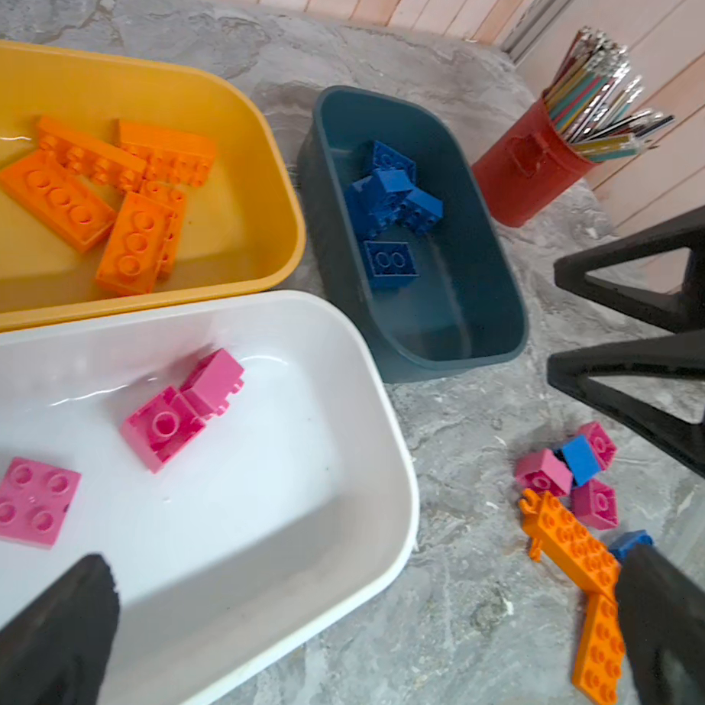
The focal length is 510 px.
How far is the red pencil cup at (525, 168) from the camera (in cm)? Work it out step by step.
Physical size ≈ 8.5 cm
Opposite edges: (500, 138), (551, 199)
Apparent size = √((551 - 500)² + (199 - 138)²) = 80 px
Depth = focal length × physical size / apparent size = 510 × 8.5 / 80 = 54.2 cm
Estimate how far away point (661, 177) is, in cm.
75.7
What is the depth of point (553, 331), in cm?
55.9
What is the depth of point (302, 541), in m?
0.315
